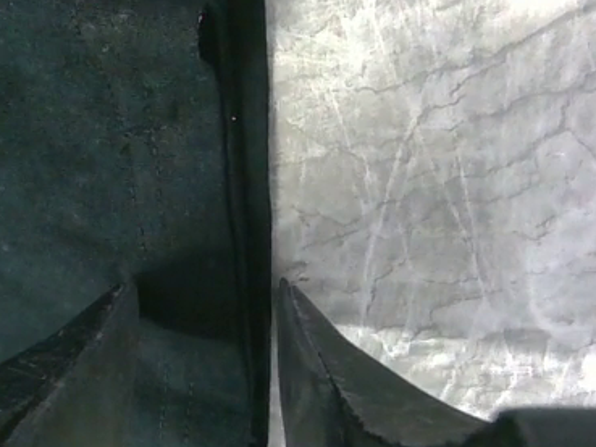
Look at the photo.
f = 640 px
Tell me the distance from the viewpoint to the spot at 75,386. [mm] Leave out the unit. 90
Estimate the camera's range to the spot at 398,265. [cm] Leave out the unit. 14.2
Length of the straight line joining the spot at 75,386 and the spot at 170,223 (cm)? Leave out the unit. 5.6
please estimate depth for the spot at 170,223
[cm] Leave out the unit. 14.1
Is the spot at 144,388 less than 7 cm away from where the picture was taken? No.
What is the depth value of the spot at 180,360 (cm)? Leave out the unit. 15.9
